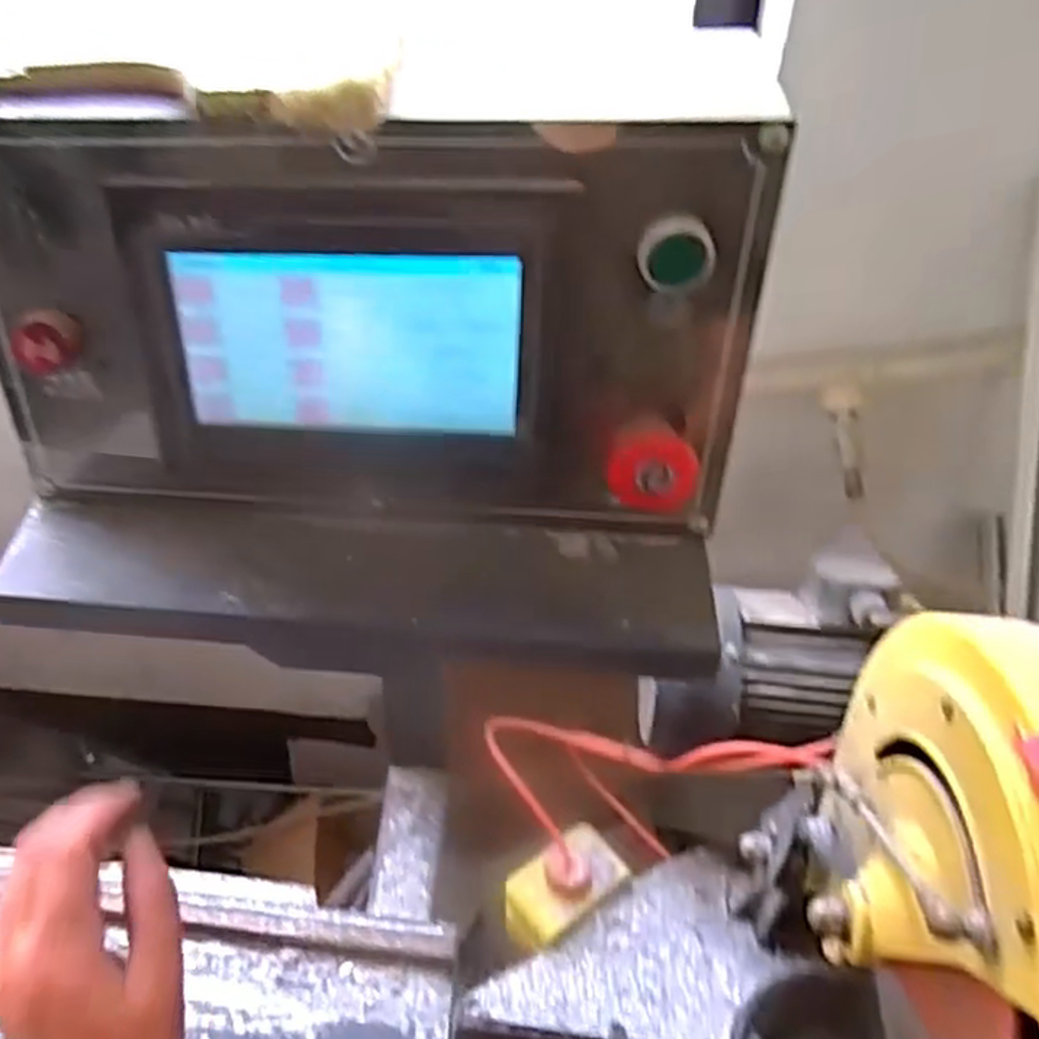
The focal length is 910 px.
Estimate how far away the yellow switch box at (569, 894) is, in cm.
78.3
